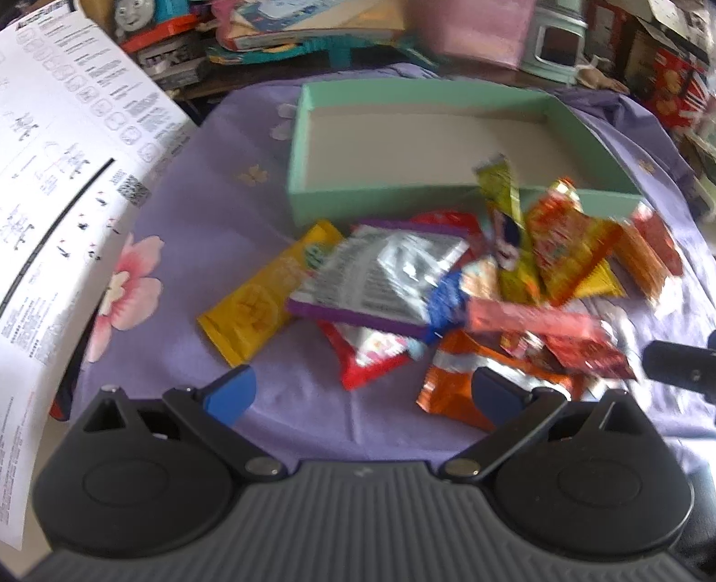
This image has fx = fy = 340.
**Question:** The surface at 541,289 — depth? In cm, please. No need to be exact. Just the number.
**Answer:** 24

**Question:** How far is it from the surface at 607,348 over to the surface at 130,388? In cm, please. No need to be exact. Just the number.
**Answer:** 39

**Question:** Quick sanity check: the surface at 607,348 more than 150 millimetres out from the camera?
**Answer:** yes

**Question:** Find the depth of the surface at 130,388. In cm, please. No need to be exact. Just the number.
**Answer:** 22

